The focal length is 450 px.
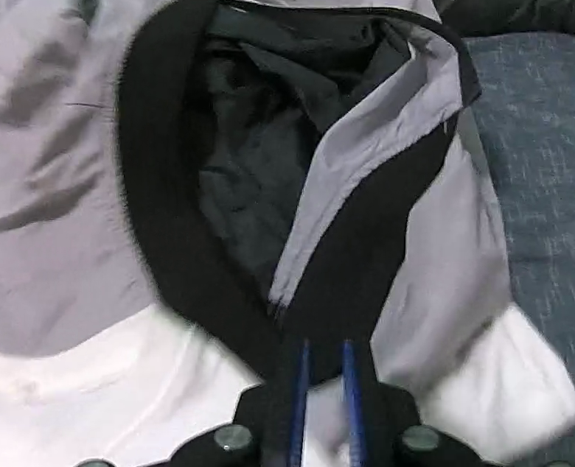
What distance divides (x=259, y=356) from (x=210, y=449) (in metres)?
0.106

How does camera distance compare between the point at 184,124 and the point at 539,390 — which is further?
the point at 184,124

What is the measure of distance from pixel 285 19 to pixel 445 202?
145mm

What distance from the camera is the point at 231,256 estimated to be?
0.687 feet

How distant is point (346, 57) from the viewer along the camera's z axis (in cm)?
23.4

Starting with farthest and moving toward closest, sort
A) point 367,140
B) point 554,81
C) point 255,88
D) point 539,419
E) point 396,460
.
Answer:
point 554,81, point 255,88, point 367,140, point 539,419, point 396,460

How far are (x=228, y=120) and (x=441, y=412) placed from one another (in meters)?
0.176

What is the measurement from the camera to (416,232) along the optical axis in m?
0.174

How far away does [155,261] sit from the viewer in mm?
208

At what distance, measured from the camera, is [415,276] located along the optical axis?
16.7cm

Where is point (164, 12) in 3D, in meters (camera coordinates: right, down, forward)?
(-0.073, -0.127, 0.234)

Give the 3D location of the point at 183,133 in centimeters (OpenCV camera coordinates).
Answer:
(-5.5, -5.2, 23.0)

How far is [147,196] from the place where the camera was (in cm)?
22.2

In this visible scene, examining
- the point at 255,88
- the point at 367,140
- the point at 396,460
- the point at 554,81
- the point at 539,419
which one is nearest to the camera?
the point at 396,460

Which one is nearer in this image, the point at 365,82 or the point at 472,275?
the point at 472,275

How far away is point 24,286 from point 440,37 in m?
0.267

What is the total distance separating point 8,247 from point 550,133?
0.355 meters

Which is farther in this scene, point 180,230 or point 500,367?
point 180,230

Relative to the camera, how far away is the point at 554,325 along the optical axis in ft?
0.588

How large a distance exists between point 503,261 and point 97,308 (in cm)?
18.6

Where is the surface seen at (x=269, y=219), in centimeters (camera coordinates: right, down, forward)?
(-0.9, -0.6, 21.8)

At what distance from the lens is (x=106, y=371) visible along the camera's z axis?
180 millimetres

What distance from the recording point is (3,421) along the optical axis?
0.595 feet
